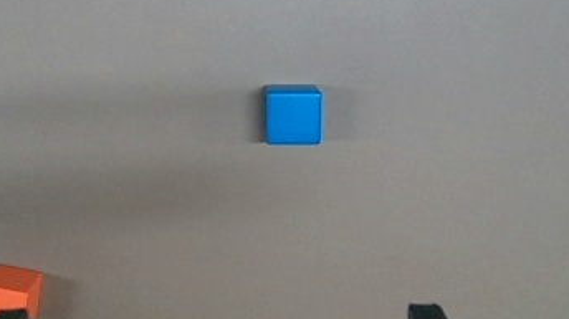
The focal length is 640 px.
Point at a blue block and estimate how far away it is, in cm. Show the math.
Location: (293, 118)
Endpoints: (293, 86), (293, 144)
Apparent span = 144 - 86 = 58 px
True span: about 5.2 cm
Distance = focal length * true span / apparent span = 640 * 5.2 / 58 = 57.4 cm
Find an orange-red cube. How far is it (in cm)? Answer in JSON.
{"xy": [5, 288], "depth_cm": 59.8}
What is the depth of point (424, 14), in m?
0.616
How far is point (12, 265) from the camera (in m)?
0.638
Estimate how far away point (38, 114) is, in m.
0.620
